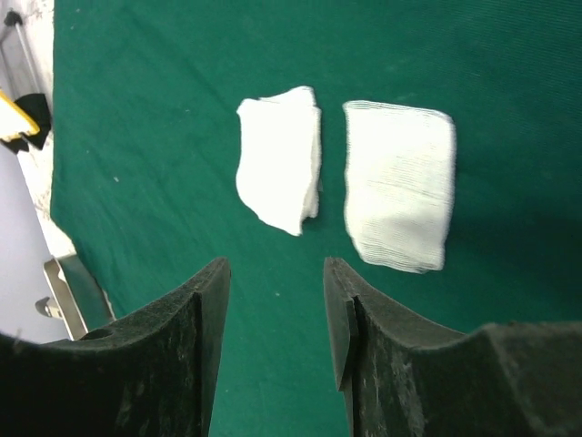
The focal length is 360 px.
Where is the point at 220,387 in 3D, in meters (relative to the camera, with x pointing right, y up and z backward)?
(-0.071, -0.165, -0.351)

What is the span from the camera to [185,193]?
284 mm

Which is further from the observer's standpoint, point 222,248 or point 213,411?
point 213,411

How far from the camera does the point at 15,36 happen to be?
481 mm

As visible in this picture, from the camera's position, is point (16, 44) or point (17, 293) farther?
point (17, 293)

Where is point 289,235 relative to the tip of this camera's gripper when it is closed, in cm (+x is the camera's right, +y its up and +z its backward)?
(0.5, 0.9, -6.4)

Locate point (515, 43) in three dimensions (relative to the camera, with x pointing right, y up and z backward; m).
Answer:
(0.071, 0.056, -0.112)

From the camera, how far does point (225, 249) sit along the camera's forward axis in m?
0.267

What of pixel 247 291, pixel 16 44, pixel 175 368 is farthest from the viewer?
pixel 16 44

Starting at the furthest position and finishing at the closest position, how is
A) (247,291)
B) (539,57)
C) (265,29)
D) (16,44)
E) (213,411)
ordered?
(16,44), (213,411), (247,291), (265,29), (539,57)

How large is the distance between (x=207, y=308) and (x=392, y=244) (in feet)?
0.312

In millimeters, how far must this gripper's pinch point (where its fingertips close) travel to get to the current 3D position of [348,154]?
62

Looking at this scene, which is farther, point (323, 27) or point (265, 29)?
point (265, 29)

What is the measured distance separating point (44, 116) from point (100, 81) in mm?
203

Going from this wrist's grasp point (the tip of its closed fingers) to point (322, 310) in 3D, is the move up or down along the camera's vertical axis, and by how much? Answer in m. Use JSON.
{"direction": "down", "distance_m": 0.036}

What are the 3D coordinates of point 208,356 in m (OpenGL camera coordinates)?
(-0.025, -0.040, -0.105)

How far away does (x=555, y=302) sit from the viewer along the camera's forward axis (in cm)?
12.7

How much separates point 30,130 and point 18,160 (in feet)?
1.139

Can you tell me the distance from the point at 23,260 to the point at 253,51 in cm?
81.3

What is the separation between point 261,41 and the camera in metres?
0.183

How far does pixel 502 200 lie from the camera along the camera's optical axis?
0.422 ft

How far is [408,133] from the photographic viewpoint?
0.144 metres

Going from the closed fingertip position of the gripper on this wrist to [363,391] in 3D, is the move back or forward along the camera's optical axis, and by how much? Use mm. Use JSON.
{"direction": "back", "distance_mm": 75}

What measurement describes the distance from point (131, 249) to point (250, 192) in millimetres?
253

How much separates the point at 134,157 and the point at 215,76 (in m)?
0.151

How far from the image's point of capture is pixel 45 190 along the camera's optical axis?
2.066 feet

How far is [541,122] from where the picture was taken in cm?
11.4
